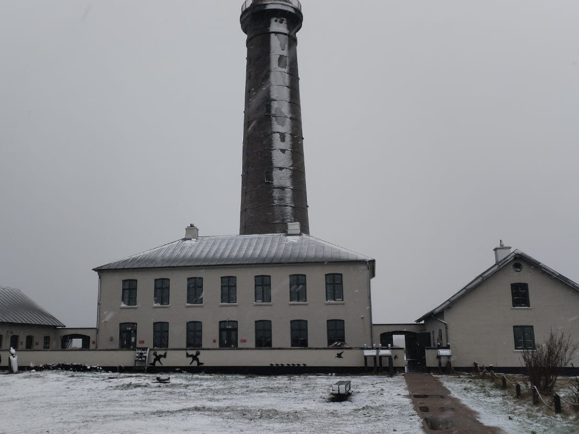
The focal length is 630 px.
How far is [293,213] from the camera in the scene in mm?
36244

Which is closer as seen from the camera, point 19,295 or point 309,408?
point 309,408

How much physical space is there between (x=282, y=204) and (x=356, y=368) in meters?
12.8

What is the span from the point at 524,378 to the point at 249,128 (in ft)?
73.5

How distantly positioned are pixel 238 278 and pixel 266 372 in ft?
20.9

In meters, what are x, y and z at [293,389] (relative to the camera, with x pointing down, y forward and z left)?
(5.33, 19.32, -0.11)

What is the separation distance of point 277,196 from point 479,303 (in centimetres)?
1288

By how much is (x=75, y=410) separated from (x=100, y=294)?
60.0ft

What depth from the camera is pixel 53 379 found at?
73.3ft

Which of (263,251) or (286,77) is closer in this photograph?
(263,251)

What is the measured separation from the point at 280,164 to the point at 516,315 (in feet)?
49.8

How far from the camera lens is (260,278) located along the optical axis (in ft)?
102

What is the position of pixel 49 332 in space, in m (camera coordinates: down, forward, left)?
(7.18, 37.77, 14.89)

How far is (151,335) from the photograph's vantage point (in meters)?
31.1

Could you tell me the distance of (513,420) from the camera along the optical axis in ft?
43.0

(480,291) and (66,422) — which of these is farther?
(480,291)

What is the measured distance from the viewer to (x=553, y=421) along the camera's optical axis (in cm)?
1276

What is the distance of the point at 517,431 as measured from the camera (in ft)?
38.9

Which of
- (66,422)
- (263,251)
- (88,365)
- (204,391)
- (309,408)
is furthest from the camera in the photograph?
(263,251)

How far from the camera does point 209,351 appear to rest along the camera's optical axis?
2647cm

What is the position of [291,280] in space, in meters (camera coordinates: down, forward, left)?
(3.12, 30.85, -0.08)

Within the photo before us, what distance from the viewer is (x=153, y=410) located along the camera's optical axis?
1453 cm

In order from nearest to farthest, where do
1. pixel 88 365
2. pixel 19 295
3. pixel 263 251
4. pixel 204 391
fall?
pixel 204 391 < pixel 88 365 < pixel 263 251 < pixel 19 295
